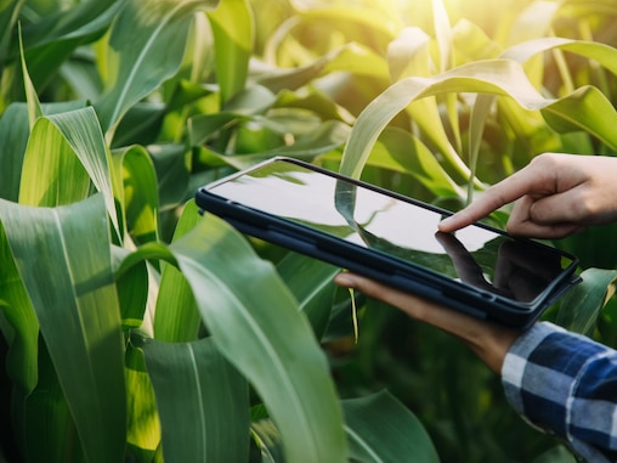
Please tell me the depth of the long green leaf seen at <530, 97> as seen from the camera. A rough figure will do. Reply in plain English.
Answer: 97 centimeters, roughly.
At what distance from the camera does the tablet seen at <392, 241> appear? A rough figure will do. Reply in plain English.
Answer: Depth: 87 centimeters.
Find the distance between point <235, 17> and the camera. A rough figure will do. Reply in plain English.
Answer: 123 centimeters or so.
Which of point <186, 332> or point <38, 40> is the shorter distance from the camera? Reply in plain English.
Answer: I'd say point <186, 332>.
